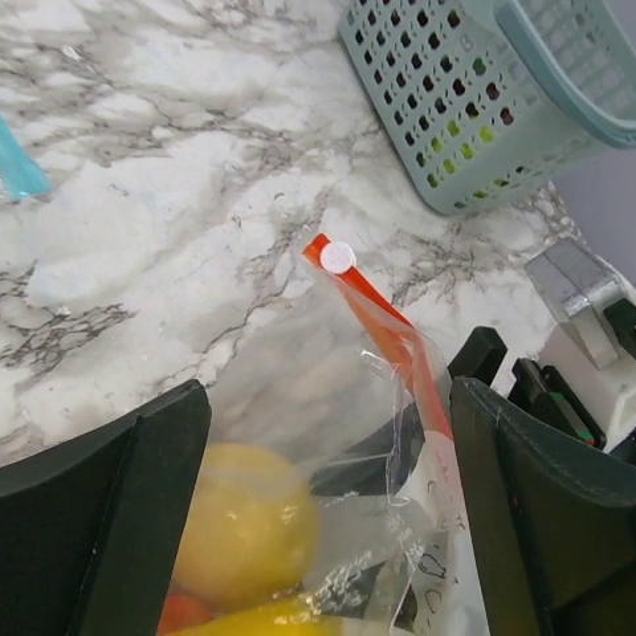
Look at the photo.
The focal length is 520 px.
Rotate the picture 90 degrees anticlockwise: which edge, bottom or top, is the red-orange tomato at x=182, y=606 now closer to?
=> bottom
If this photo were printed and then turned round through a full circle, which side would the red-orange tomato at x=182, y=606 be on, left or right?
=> left
